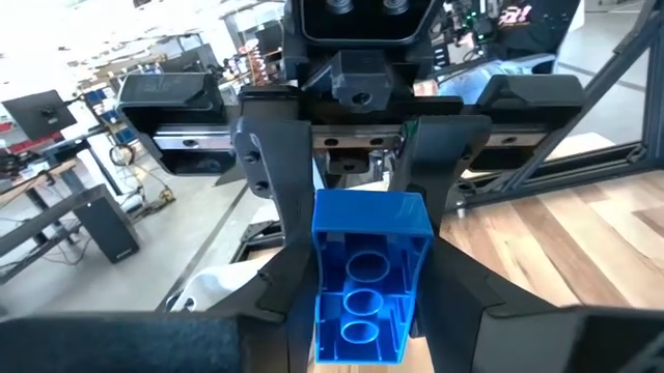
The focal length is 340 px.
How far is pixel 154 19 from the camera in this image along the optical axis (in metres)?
4.686

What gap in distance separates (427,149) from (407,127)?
0.016m

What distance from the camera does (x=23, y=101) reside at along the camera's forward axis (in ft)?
10.377

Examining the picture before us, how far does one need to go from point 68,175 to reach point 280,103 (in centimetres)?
392.7

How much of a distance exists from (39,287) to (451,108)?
3736 millimetres

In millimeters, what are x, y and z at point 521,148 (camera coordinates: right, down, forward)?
(84, -18, 150)

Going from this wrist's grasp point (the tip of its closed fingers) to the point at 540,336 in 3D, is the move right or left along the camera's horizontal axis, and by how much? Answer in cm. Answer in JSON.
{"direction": "right", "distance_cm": 2.0}

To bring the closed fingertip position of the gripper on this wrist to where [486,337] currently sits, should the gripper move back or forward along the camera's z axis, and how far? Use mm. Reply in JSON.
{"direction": "back", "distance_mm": 48}

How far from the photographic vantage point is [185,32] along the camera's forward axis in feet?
15.995

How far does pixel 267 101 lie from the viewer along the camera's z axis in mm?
134

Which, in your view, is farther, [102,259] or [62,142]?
[62,142]

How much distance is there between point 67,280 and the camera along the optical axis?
2.742 m

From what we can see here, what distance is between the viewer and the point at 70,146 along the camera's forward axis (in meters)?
3.376

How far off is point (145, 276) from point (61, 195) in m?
1.635

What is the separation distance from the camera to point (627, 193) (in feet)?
1.595

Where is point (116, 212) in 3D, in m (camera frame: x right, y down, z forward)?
(-1.792, 0.194, 2.747)

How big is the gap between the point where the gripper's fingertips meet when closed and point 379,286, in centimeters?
1.3

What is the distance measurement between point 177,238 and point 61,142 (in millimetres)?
1797

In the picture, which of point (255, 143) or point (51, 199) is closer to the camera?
point (255, 143)

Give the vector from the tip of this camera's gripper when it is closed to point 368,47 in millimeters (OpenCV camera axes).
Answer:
(3, -72, 16)

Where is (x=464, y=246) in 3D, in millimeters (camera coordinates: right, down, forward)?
(193, 84, 499)

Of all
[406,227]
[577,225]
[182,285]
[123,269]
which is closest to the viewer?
[406,227]

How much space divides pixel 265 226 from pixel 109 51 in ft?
17.301

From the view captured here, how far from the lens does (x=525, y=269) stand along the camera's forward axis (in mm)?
426

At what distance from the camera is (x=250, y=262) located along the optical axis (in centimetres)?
50.1

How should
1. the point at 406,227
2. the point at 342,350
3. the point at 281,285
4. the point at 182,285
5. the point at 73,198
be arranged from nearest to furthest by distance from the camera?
the point at 281,285 < the point at 406,227 < the point at 342,350 < the point at 182,285 < the point at 73,198

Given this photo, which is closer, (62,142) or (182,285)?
(182,285)
